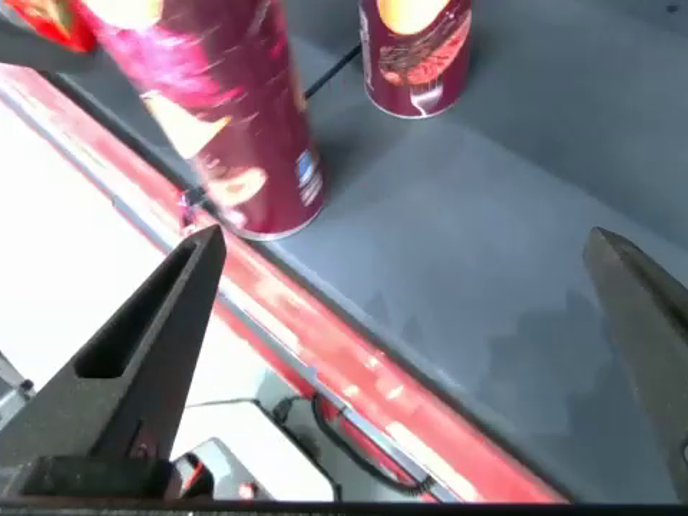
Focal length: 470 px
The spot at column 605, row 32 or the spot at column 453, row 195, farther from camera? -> The spot at column 605, row 32
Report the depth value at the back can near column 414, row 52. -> 25.6 centimeters
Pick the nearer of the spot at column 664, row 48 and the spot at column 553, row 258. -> The spot at column 553, row 258
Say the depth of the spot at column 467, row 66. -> 29.3 centimeters
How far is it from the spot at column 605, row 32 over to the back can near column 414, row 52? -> 15.6 centimeters
